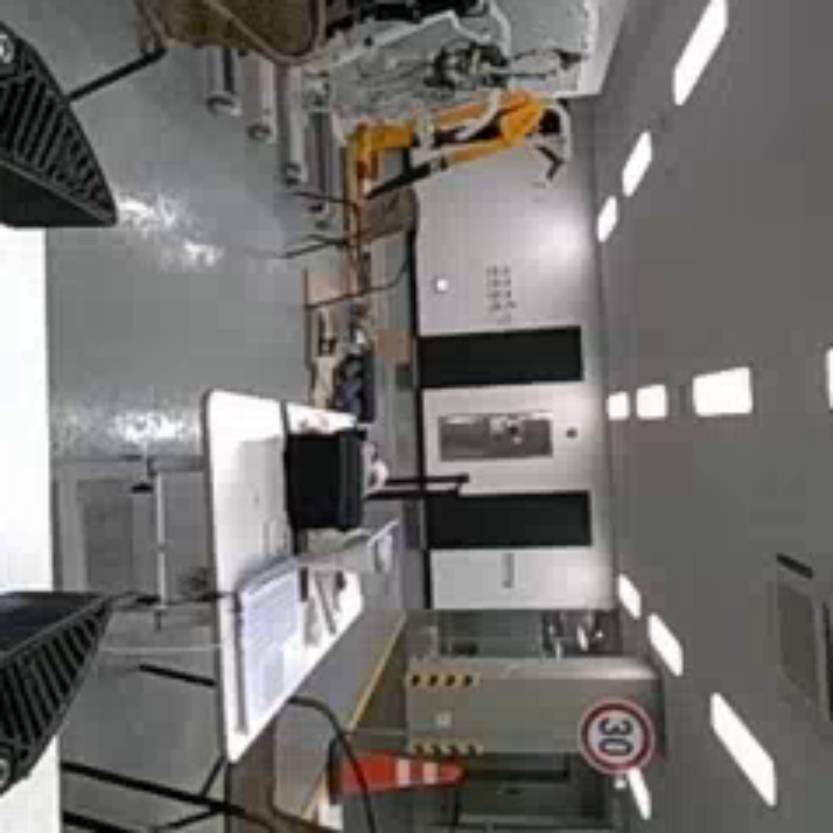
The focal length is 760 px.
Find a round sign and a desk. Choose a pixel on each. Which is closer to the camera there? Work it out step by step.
Round sign: pixel (614, 736), depth ~ 488.0 cm
Desk: pixel (239, 453), depth ~ 133.2 cm
Comparison: 133.2 < 488.0
Closer to the camera: desk
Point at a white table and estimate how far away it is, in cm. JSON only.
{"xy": [15, 344], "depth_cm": 62.5}
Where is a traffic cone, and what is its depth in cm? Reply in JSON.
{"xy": [397, 771], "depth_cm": 482.1}
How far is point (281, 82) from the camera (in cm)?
435.5
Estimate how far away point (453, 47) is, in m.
4.023
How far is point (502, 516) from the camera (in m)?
9.088
